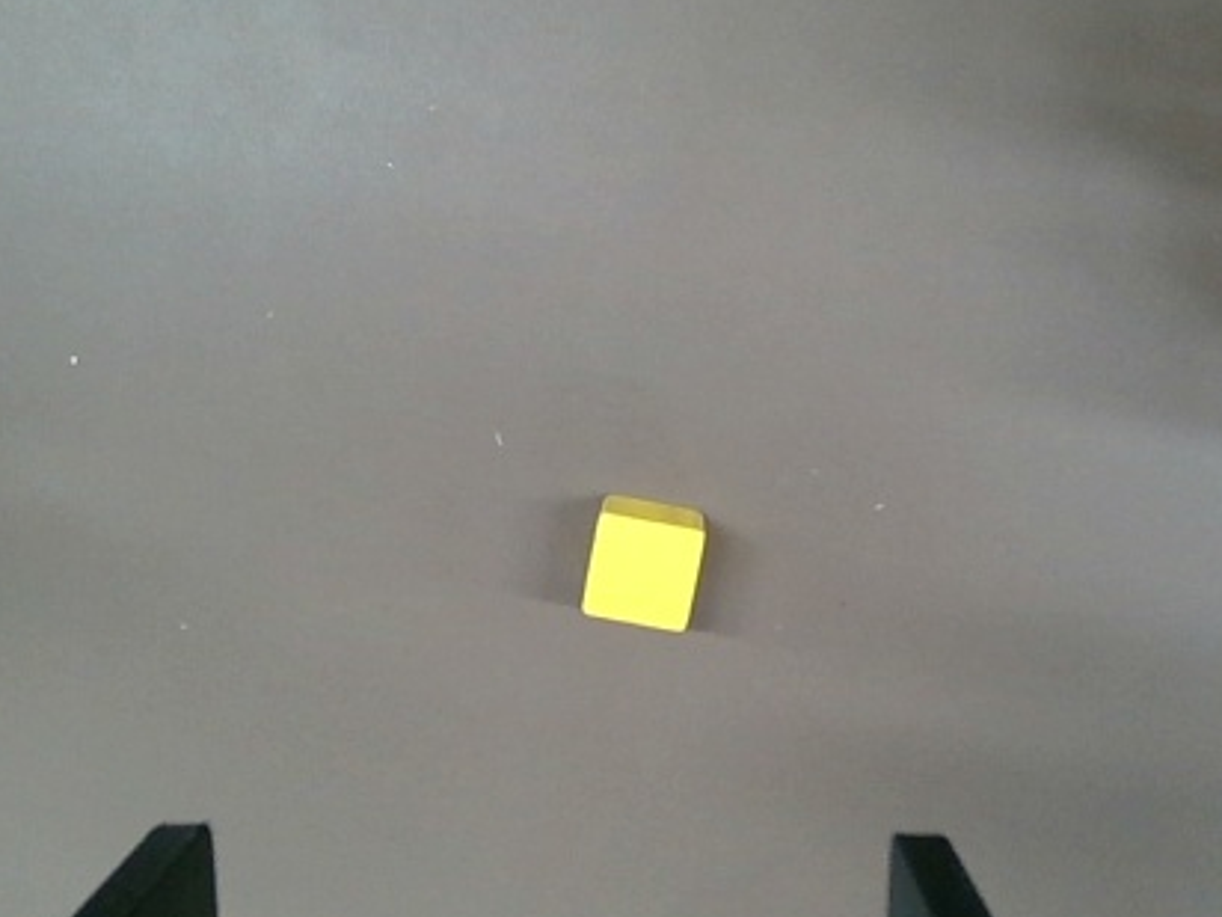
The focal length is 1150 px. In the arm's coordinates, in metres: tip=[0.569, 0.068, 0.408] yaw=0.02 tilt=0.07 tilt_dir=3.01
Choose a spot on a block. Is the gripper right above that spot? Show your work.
Block: at (648, 562)
Spot straight below the gripper: (663, 475)
Offset right in the image ≈ -0.006 m
Offset up in the image ≈ -0.034 m
Image right, in the arm's axes = (cos(yaw), sin(yaw)) = (cos(0.02), sin(0.02)) = (1.000, 0.020)
Image up, in the arm's axes = (-sin(yaw), cos(yaw)) = (-0.020, 1.000)
Move = offset right * image right + offset up * image up = -0.006 * (1.000, 0.020) + (-0.034) * (-0.020, 1.000) = (-0.005, -0.034) m
Target = tip + move = (0.569, 0.068) + (-0.005, -0.034) = (0.564, 0.034) m
Length of the move = sqrt((-0.005)^2 + (-0.034)^2) = 0.034 m
Lined up (within 0.02 m)? 0.034 >= 0.02, so no
